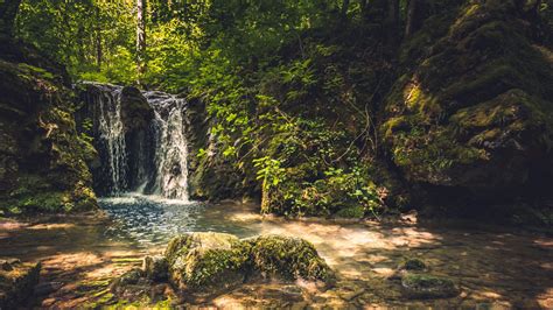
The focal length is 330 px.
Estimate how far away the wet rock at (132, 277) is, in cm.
410.5
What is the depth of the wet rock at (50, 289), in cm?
391.2
